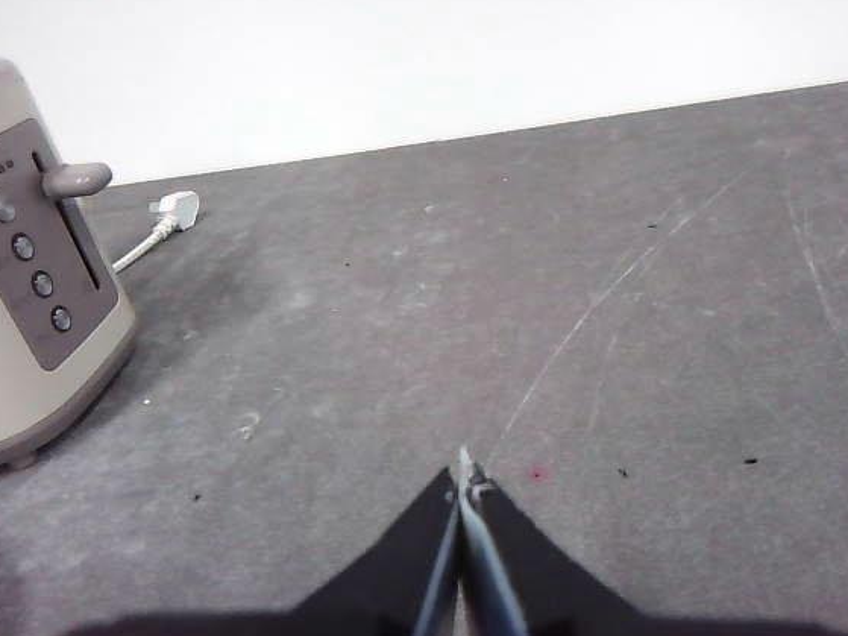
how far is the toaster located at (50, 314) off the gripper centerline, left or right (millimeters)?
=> Left 214 mm.
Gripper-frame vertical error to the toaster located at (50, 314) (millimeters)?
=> Down 39 mm.
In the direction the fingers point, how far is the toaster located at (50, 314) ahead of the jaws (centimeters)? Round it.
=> Around 23 cm.
